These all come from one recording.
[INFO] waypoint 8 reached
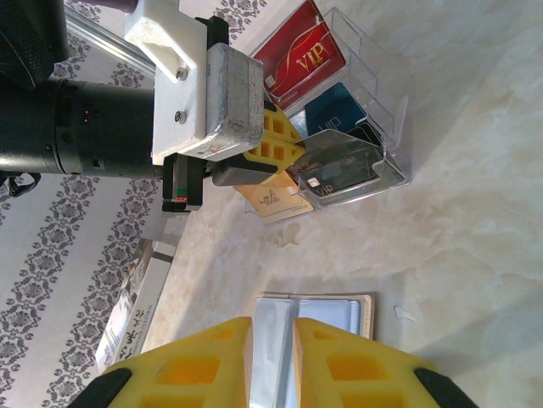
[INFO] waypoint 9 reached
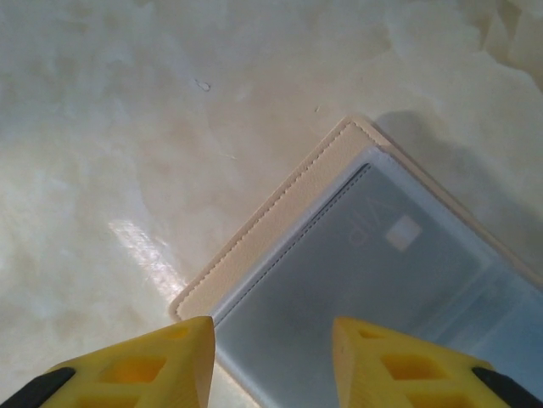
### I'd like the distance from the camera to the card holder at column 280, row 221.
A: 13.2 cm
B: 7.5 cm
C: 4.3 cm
A

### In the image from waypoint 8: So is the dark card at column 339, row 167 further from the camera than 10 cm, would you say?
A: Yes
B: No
A

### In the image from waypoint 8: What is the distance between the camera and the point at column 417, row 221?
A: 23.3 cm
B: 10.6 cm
A

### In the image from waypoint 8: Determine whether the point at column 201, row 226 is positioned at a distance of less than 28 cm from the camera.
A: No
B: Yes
A

